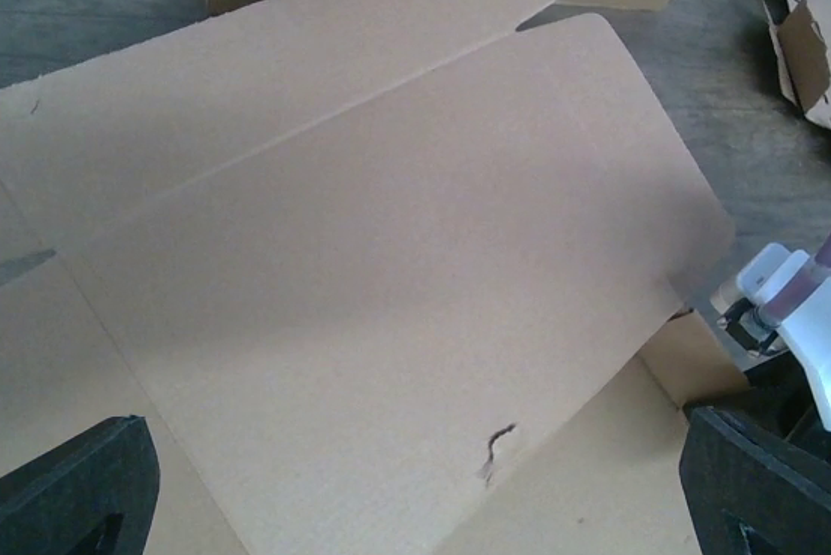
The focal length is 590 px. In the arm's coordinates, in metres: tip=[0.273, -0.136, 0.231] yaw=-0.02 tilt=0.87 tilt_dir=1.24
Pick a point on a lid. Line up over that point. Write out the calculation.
Lid: at (382, 259)
Where the gripper would land: (297, 460)
Gap right in the picture ≈ 0.030 m
Gap up in the picture ≈ 0.080 m
Picture right, in the arm's axes = (cos(yaw), sin(yaw)) = (cos(-0.02), sin(-0.02)) = (1.000, -0.020)
Picture up, in the arm's axes = (-sin(yaw), cos(yaw)) = (0.020, 1.000)
Move = gap right × picture right + gap up × picture up = 0.030 × (1.000, -0.020) + 0.080 × (0.020, 1.000) = (0.032, 0.079) m
Goal = tip + move = (0.273, -0.136) + (0.032, 0.079) = (0.305, -0.057) m
Distance to move = √(0.032² + 0.079²) = 0.085 m
Already lined up (within 0.02 m)? 0.085 ≥ 0.02, so no
